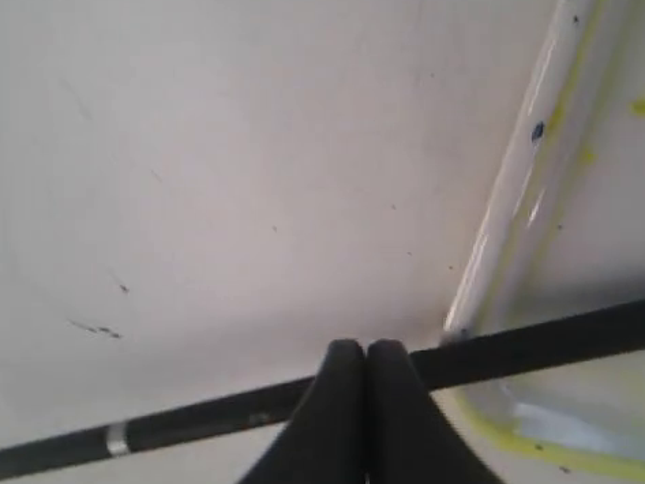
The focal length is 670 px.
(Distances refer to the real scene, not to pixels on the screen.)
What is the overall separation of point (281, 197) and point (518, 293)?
0.07 m

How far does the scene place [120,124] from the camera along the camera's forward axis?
177 millimetres

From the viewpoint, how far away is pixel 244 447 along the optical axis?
213mm

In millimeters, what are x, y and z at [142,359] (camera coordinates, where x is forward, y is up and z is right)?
(203, -34, -53)

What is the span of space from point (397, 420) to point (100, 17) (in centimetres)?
12.8

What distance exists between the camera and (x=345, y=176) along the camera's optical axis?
6.99 inches

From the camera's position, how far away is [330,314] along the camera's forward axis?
19.4cm

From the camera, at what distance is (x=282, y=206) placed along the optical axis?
0.597ft

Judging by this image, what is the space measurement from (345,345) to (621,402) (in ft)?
0.41

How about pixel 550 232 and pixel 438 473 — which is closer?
pixel 438 473

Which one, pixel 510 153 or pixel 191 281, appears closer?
pixel 510 153

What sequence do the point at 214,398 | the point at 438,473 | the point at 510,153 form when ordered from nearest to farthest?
the point at 438,473, the point at 510,153, the point at 214,398

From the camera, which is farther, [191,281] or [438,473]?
[191,281]

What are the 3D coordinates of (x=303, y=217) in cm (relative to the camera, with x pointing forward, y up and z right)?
(18.3, 0.7, -0.5)

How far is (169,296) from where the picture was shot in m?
0.19

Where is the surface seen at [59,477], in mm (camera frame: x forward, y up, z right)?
(221, -74, -82)

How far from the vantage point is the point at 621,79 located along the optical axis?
163 millimetres

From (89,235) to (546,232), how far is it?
0.409 feet

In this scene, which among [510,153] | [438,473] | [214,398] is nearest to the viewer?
[438,473]

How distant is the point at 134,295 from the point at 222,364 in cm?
3.3

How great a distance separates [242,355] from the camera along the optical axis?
20.0 cm

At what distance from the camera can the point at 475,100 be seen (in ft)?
0.55

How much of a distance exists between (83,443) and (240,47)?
11.2 centimetres
